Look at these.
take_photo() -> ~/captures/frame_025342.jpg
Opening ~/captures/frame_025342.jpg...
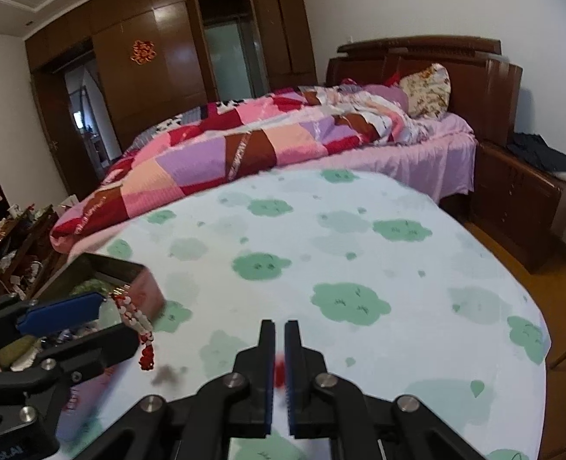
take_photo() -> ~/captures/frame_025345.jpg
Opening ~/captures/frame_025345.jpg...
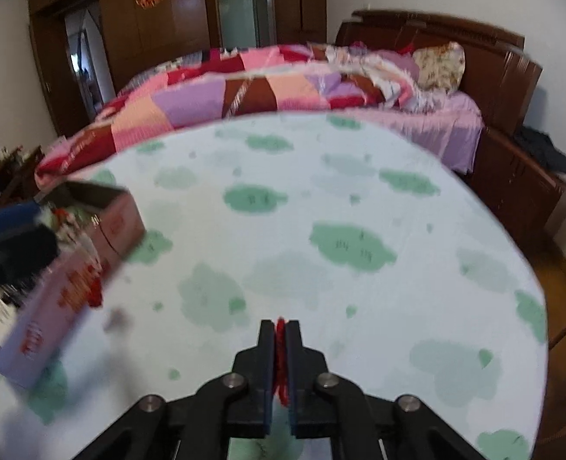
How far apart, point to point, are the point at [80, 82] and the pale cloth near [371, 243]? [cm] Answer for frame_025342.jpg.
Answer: 476.2 centimeters
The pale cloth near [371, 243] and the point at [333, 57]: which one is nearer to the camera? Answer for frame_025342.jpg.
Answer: The pale cloth near [371, 243]
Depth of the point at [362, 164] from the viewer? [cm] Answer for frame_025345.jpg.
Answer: 29.6 centimeters
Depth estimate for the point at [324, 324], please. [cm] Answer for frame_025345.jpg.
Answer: 15.9 centimeters
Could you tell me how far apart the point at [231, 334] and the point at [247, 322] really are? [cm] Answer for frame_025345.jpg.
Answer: 1.3 centimeters
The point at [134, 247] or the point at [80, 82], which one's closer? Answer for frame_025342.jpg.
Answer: The point at [134, 247]
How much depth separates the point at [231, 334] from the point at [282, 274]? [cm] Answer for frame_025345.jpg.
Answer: 3.4 centimeters
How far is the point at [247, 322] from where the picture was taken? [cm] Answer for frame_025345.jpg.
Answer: 16.4 centimeters
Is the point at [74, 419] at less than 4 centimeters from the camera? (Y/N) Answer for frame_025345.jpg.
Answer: N
